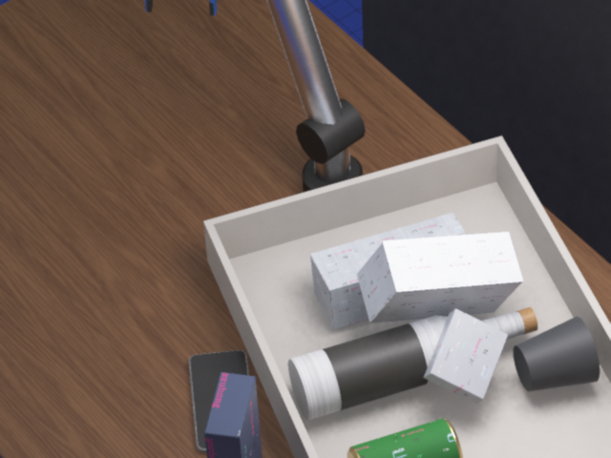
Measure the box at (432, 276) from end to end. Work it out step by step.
Real span ≈ 19.2 cm
Edge pixels: (359, 283), (519, 269)
Apparent span = sqrt((519 - 359)^2 + (283 - 269)^2) = 161 px
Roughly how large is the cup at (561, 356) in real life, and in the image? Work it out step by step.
Real span ≈ 9.8 cm
Edge pixels: (518, 371), (595, 346)
Apparent span = sqrt((595 - 518)^2 + (371 - 346)^2) = 81 px
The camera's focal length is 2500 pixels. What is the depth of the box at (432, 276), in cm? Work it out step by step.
Depth = focal length * real span / apparent span = 2500 * 19.2 / 161 = 298.1 cm
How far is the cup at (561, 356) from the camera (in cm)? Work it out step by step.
Depth = focal length * real span / apparent span = 2500 * 9.8 / 81 = 302.5 cm
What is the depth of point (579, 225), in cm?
378.5
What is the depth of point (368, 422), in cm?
297.4
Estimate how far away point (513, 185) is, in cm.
316.1
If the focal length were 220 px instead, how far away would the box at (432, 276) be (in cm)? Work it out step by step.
Depth = focal length * real span / apparent span = 220 * 19.2 / 161 = 26.2 cm
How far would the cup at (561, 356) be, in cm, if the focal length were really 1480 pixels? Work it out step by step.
Depth = focal length * real span / apparent span = 1480 * 9.8 / 81 = 179.1 cm
